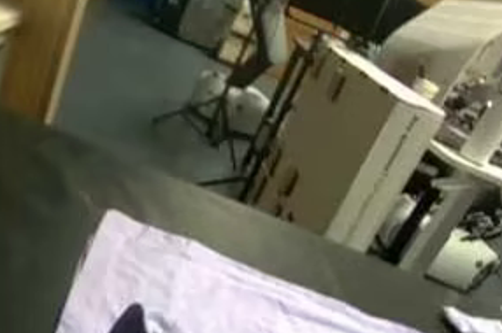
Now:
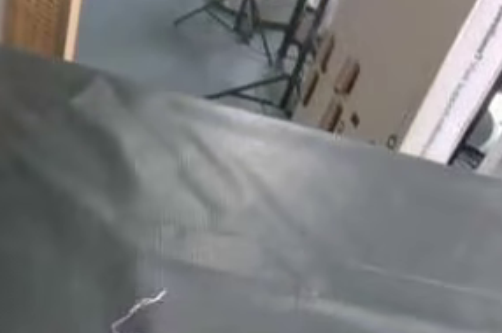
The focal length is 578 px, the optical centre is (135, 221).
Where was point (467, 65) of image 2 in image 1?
[376, 180]
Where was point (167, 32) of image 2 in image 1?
[146, 129]
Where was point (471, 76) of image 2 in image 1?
[379, 188]
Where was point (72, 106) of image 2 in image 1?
[36, 149]
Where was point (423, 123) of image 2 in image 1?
[340, 224]
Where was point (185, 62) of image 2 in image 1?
[156, 156]
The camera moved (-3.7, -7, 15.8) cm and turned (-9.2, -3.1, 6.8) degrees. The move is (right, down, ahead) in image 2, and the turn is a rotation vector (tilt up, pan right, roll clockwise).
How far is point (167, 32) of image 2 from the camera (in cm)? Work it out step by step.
Match in image 1: (146, 129)
Lens distortion: small
Corrected for the turn = (146, 129) rotated by (9.2, 3.1, -6.8) degrees = (161, 28)
Parallax in x = 161 - 167 = -6 px, too small to triangulate
Depth by eye ≈ 302.5 cm
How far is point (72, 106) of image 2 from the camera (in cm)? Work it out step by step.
Match in image 1: (36, 149)
Lens distortion: small
Corrected for the turn = (36, 149) rotated by (9.2, 3.1, -6.8) degrees = (52, 64)
Parallax in y = 64 - 106 = -42 px
Pixels from centre = 64 - 221 = -157 px
Depth = (focal length * move down - pixels from centre * move ahead) / parallax = (578 * (-7) - (-157) * 15.8) / (-42) = (-4046 - (-2480.6)) / (-42) = -1565.4 / (-42) = 37.3 cm
